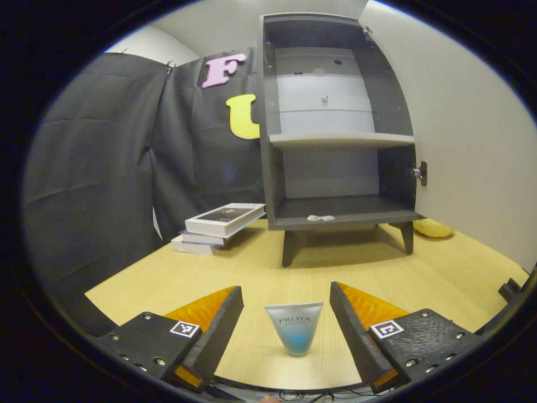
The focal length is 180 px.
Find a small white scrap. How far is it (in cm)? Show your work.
Pixel: (318, 218)
Edge pixels: (306, 218), (334, 218)
Span in the image = 334 - 306 = 28 px
Physical span ≈ 6.6 cm
Depth = focal length × physical span / span in the image = 180 × 6.6 / 28 = 42.4 cm
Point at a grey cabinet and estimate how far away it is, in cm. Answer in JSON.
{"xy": [335, 140], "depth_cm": 36.7}
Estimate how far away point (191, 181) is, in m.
0.955
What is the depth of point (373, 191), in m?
0.647
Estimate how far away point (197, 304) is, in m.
0.100
